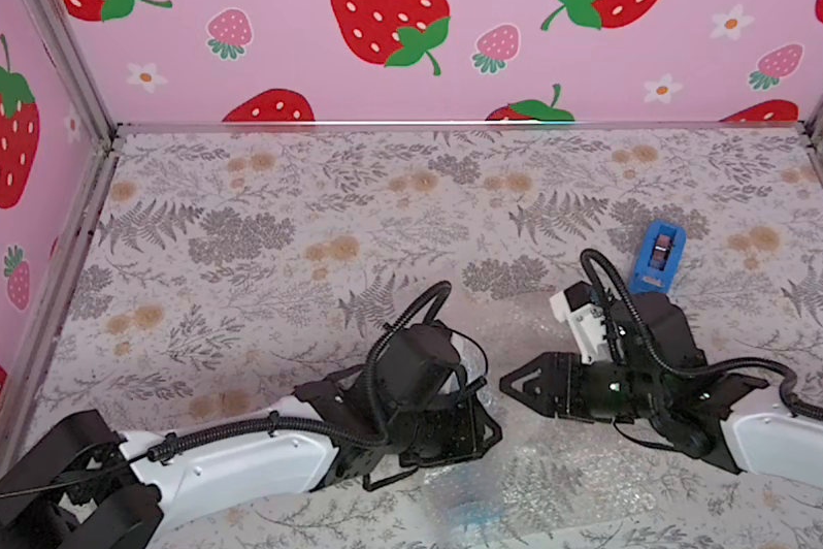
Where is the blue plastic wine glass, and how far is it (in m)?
(465, 506), 0.782 m
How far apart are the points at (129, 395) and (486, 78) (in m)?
0.693
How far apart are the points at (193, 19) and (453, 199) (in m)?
0.470
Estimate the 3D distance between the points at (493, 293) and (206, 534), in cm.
46.4
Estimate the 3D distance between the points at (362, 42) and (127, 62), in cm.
36.9
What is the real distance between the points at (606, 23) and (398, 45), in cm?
31.7
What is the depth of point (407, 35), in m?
1.151
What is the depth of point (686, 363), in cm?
70.3
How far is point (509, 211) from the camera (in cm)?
113.5
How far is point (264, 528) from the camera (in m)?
0.847
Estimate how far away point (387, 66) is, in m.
1.185
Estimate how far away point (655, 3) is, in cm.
110.6
